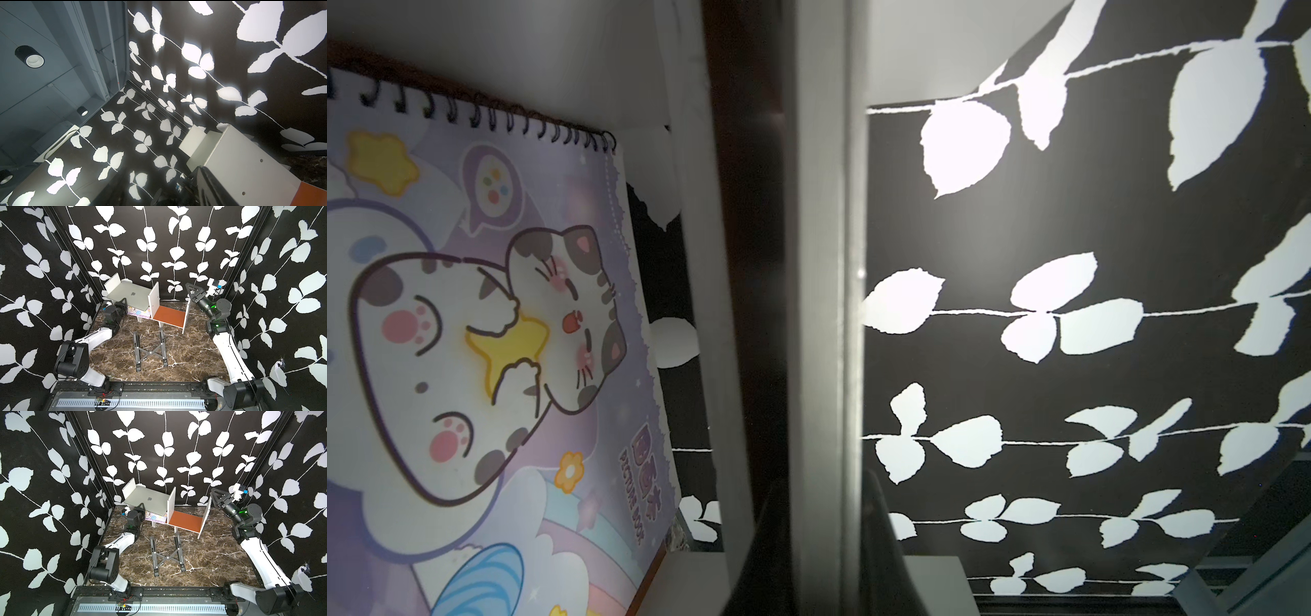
1. Give the depth of the spot at (1142, 77) relative to the camera. Roughly is fine.
Roughly 281mm
2. Quick one: the spot at (1133, 177) nearer the lens than the spot at (631, 566)? Return a boolean.
False
3. Give the depth of the spot at (1124, 150) relative to the camera. Roughly is fine.
Roughly 307mm
4. Between the spot at (988, 252) and the spot at (903, 65), which is nearer the lens?
The spot at (903, 65)
